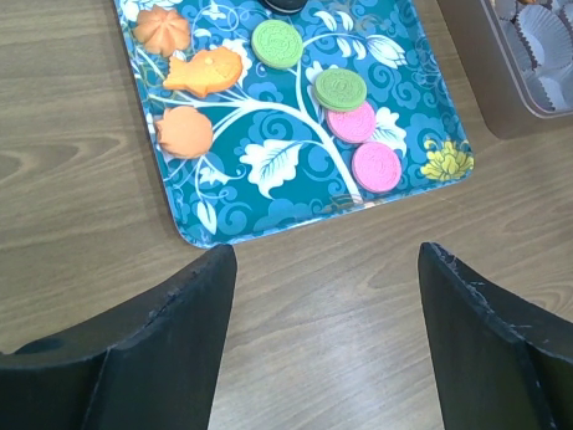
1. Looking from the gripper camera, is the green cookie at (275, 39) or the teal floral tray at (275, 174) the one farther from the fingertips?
the green cookie
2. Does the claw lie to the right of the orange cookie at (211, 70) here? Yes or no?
yes
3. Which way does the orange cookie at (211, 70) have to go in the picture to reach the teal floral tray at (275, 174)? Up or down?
down
